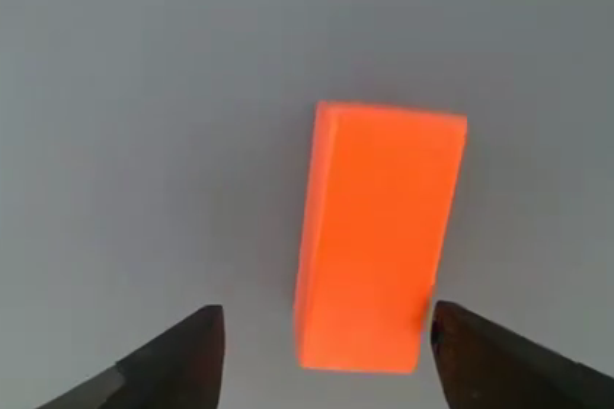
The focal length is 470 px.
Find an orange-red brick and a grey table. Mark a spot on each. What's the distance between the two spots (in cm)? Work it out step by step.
Orange-red brick: pixel (380, 237), depth ≈ 11.2 cm
Grey table: pixel (34, 172), depth ≈ 13.5 cm
Gap in the image plane ≈ 9.7 cm
Depth gap = 13.5 - 11.2 = 2.3 cm
Straight-line distance = √(gap in the image plane² + depth gap²) = √(9.7² + 2.3²) = 10.0 cm
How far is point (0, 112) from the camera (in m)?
0.129
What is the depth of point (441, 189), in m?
0.109
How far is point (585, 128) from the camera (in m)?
0.136
